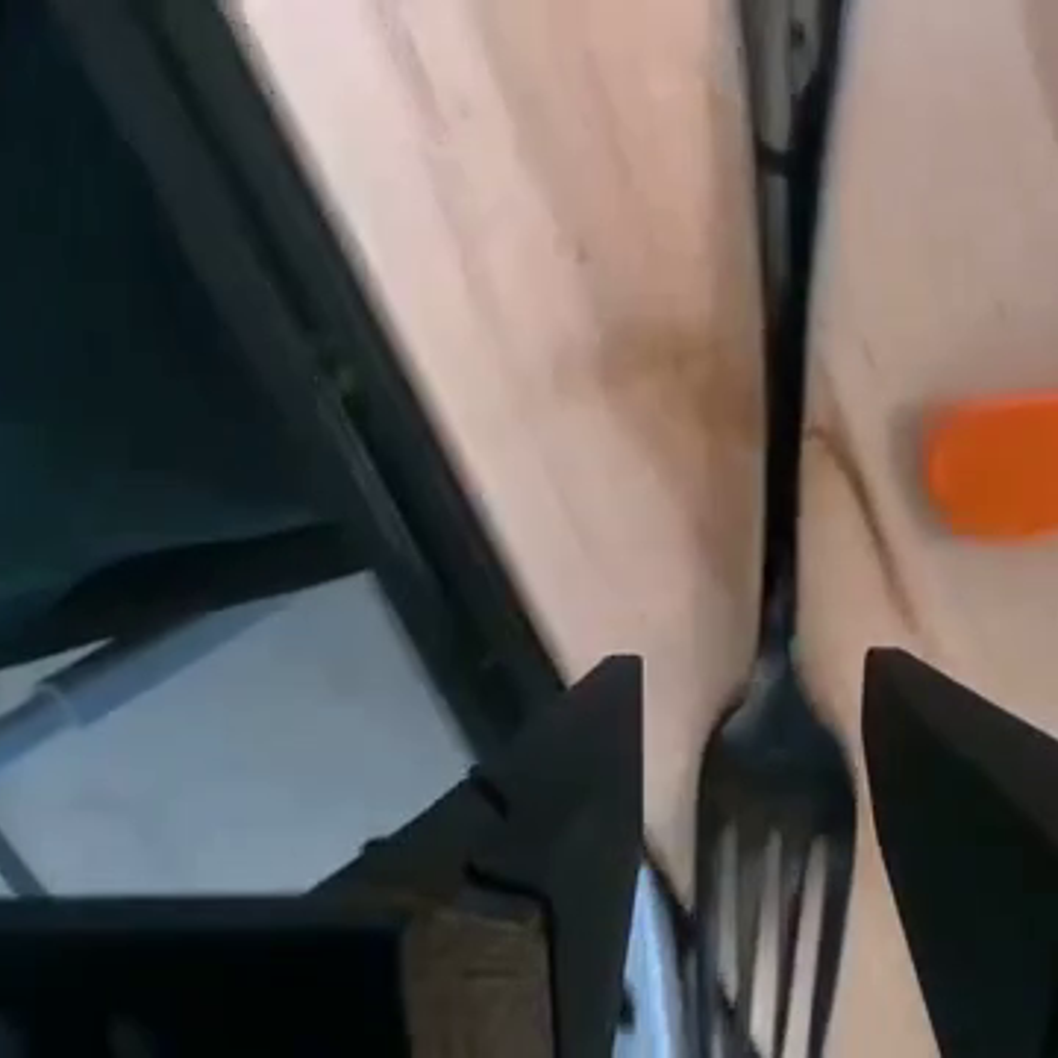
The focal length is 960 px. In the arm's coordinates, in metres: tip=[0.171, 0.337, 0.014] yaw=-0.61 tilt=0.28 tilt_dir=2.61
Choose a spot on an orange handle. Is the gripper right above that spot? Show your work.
Orange handle: at (1047, 459)
Spot straight below the gripper: (785, 614)
Offset right in the picture ~ 0.029 m
Offset up in the picture ~ 0.024 m
Picture right, in the arm's axes = (cos(yaw), sin(yaw)) = (cos(-0.61), sin(-0.61)) = (0.820, -0.573)
Picture up, in the arm's axes = (-sin(yaw), cos(yaw)) = (0.573, 0.820)
Move = offset right * picture right + offset up * picture up = 0.029 * (0.820, -0.573) + 0.024 * (0.573, 0.820) = (0.038, 0.003) m
Goal = tip + move = (0.171, 0.337) + (0.038, 0.003) = (0.209, 0.340) m
Distance to move = sqrt(0.038**2 + 0.003**2) = 0.038 m
Lined up (within 0.02 m)? 0.038 >= 0.02, so no
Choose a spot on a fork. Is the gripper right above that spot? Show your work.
Fork: at (774, 765)
Spot straight below the gripper: (785, 614)
Offset right in the picture ~ -0.001 m
Offset up in the picture ~ -0.024 m
Picture right, in the arm's axes = (cos(yaw), sin(yaw)) = (cos(-0.61), sin(-0.61)) = (0.820, -0.573)
Picture up, in the arm's axes = (-sin(yaw), cos(yaw)) = (0.573, 0.820)
Move = offset right * picture right + offset up * picture up = -0.001 * (0.820, -0.573) + (-0.024) * (0.573, 0.820) = (-0.015, -0.019) m
Goal = tip + move = (0.171, 0.337) + (-0.015, -0.019) = (0.156, 0.318) m
Distance to move = sqrt((-0.015)**2 + (-0.019)**2) = 0.024 m
Lined up (within 0.02 m)? 0.024 >= 0.02, so no
